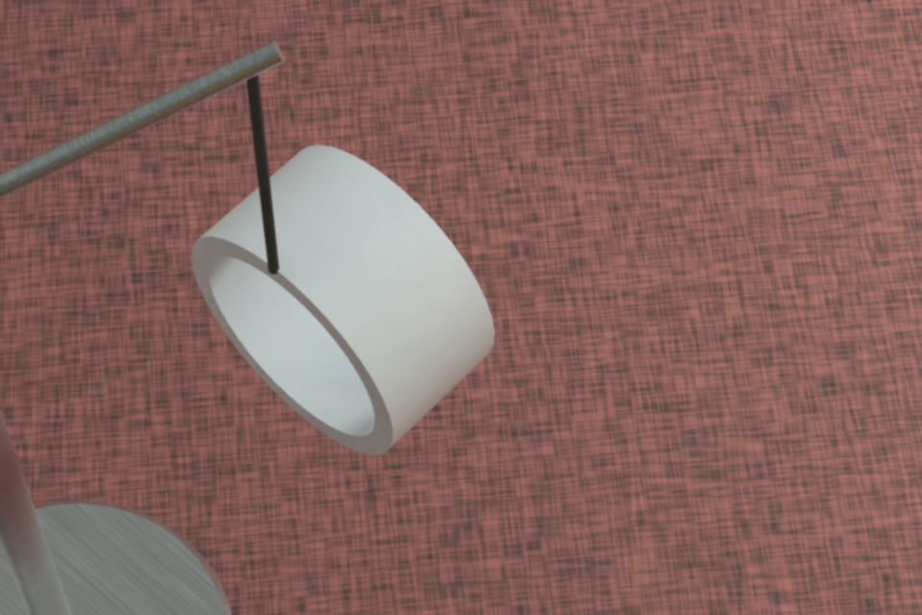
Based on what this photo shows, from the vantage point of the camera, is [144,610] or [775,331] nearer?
[144,610]

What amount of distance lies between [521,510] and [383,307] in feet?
0.85

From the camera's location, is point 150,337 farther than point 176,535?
Yes

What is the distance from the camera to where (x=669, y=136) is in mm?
1045

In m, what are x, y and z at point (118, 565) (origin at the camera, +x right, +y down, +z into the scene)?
(-0.137, 0.104, 0.921)

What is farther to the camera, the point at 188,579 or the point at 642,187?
the point at 642,187

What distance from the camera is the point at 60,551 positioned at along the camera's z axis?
0.92 meters

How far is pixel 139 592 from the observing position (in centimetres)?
91.5

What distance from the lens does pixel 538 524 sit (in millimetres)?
948

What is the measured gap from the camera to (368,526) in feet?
3.10

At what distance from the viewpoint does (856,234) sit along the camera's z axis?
3.347 feet

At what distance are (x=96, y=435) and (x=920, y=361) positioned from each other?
35.3 cm

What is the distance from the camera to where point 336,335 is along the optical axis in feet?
2.32

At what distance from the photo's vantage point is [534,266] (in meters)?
1.01

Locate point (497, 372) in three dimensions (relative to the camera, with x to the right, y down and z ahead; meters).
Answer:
(0.015, 0.028, 0.983)

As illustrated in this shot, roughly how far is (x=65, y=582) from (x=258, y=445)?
0.10 meters

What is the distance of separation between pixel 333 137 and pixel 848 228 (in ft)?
0.77

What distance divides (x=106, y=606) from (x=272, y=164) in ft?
0.75

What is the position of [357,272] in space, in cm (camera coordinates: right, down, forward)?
(-3.2, -1.1, 71.0)

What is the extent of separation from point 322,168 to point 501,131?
1.055ft

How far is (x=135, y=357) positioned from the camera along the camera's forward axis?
984 mm
